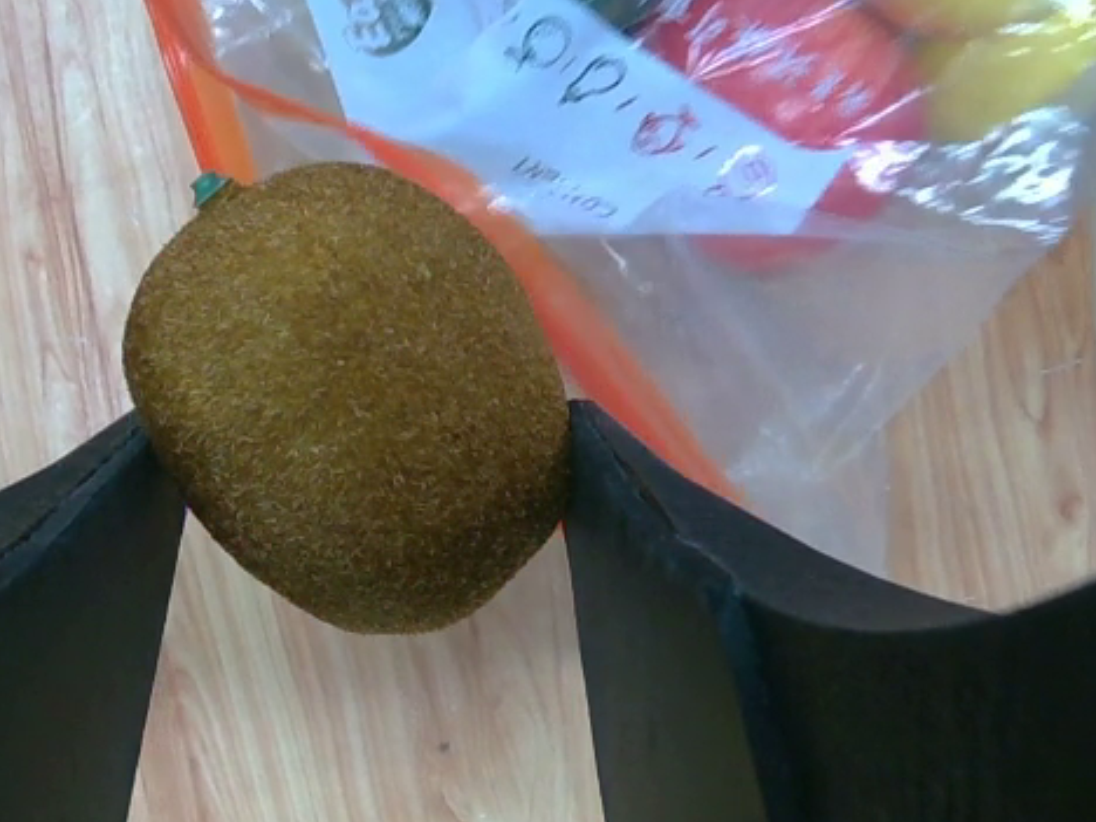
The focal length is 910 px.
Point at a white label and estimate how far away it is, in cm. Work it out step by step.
Pixel: (481, 64)
Edge pixels: (487, 181), (593, 12)
Size in the image = √((593 − 487)² + (181 − 12)²) = 199 px
Actual size ≈ 4.0 cm
Depth = focal length × actual size / size in the image = 910 × 4.0 / 199 = 18.3 cm
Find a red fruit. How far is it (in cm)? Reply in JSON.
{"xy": [825, 76], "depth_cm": 18.1}
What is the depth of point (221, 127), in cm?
19.9
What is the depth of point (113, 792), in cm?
10.9
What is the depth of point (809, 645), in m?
0.057
